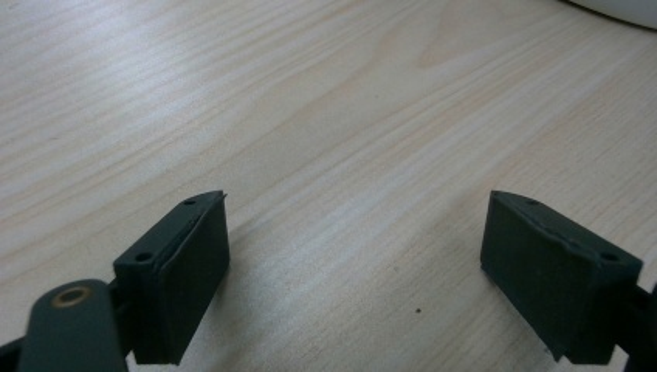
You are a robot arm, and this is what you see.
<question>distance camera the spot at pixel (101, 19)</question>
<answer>161mm.</answer>
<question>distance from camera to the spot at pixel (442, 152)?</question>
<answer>126mm.</answer>
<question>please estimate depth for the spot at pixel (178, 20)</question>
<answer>161mm.</answer>
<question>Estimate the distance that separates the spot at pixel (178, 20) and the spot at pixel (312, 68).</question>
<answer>73mm.</answer>
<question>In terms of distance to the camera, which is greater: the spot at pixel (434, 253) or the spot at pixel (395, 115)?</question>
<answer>The spot at pixel (395, 115).</answer>
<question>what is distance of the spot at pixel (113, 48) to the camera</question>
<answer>151mm.</answer>
